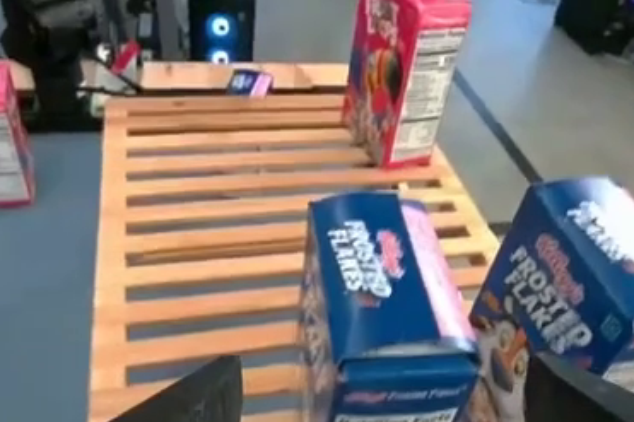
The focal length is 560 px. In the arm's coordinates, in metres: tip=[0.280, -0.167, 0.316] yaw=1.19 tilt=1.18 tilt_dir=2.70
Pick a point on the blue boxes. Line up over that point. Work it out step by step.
Blue boxes: pixel (375, 356)
Where the gripper would land: below the picture
Error right in the picture ~ 0.000 m
Error up in the picture ~ 0.027 m
Picture right, in the arm's axes = (cos(yaw), sin(yaw)) = (cos(1.19), sin(1.19)) = (0.372, 0.928)
Picture up, in the arm's axes = (-sin(yaw), cos(yaw)) = (-0.928, 0.372)
Move = error right * picture right + error up * picture up = 0.000 * (0.372, 0.928) + 0.027 * (-0.928, 0.372) = (-0.025, 0.010) m
New position = tip + move = (0.280, -0.167) + (-0.025, 0.010) = (0.255, -0.157) m
Distance to move = sqrt((-0.025)**2 + 0.010**2) = 0.027 m
Lined up before the move (within 0.02 m)? 0.027 >= 0.02, so no
